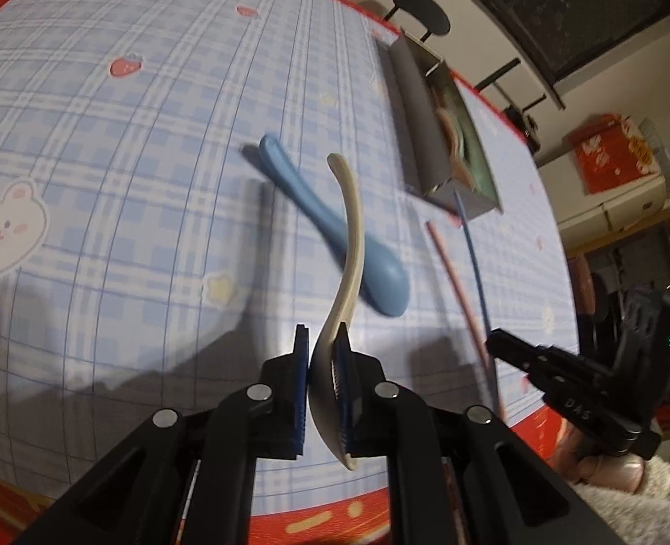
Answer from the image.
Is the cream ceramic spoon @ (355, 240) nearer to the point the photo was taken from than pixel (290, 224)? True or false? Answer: True
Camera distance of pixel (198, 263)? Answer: 14.4 centimeters
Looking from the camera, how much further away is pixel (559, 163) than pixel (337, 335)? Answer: 139.0 centimeters
